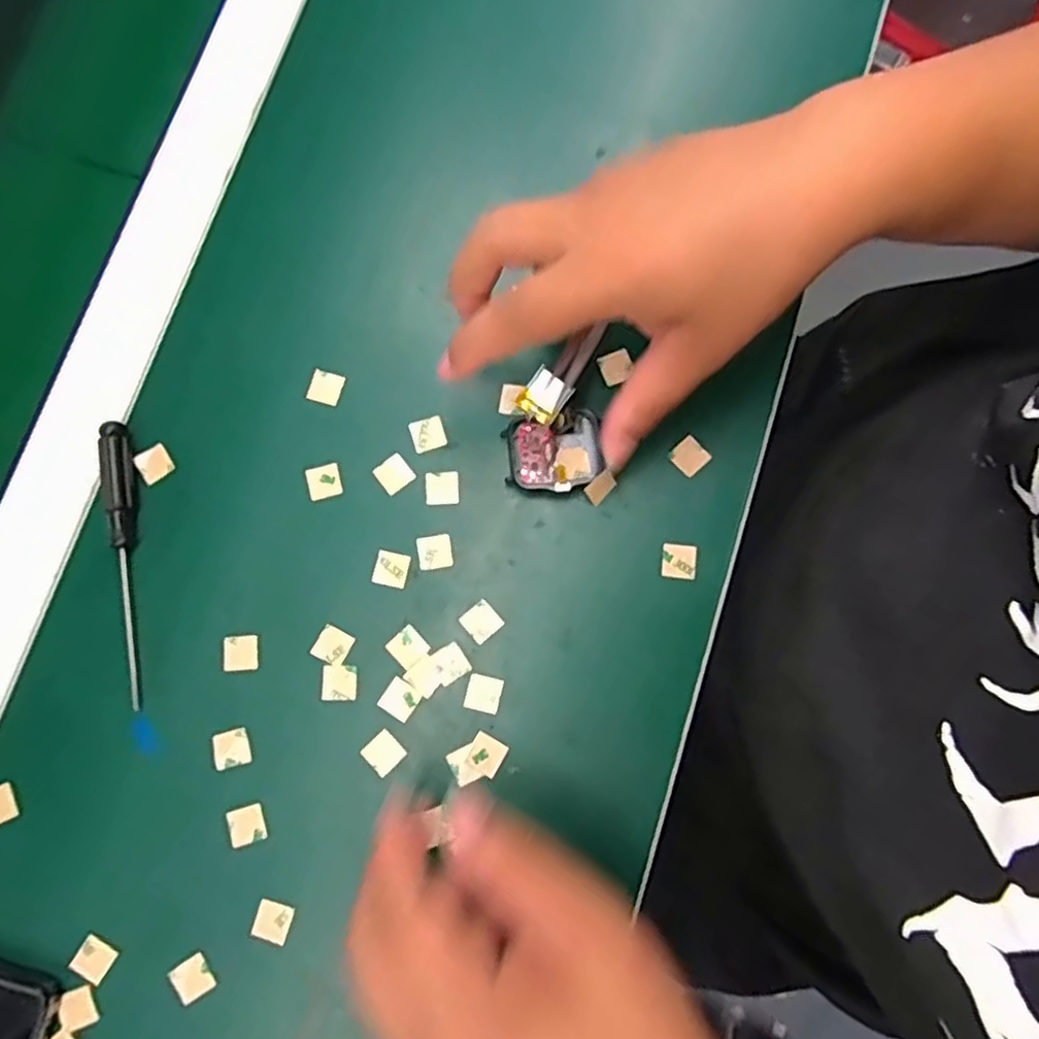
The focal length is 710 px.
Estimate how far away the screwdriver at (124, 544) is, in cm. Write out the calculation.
Edge pixels: (109, 420), (141, 711)
Physical span parallel to the image plane ~ 13.4 cm
Span in the image = sqrt((141 - 109)**2 + (711 - 420)**2) = 293 px
Depth = focal length * physical span / span in the image = 710 * 13.4 / 293 = 32.5 cm
